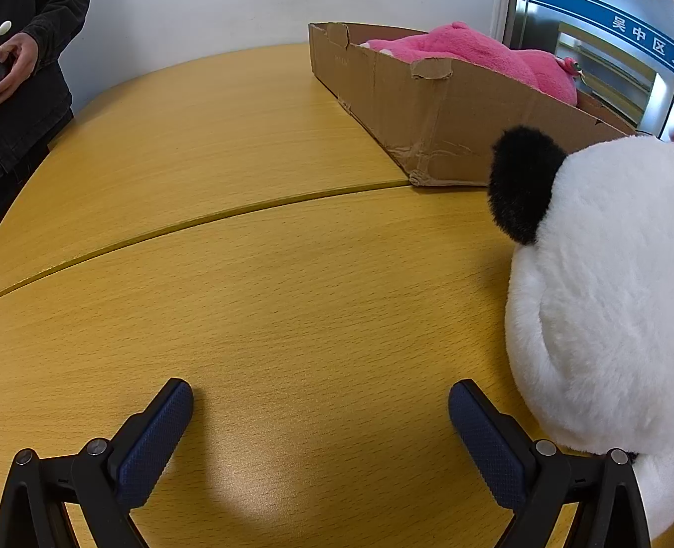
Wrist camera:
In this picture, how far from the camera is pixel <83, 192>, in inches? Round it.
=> 8 inches
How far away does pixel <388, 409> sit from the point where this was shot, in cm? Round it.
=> 11 centimeters
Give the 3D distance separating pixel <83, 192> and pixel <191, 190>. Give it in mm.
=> 136 millimeters
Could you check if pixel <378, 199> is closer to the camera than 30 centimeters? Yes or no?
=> Yes
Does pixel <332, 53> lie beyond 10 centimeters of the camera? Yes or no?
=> Yes
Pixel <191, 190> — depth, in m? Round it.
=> 0.20 meters
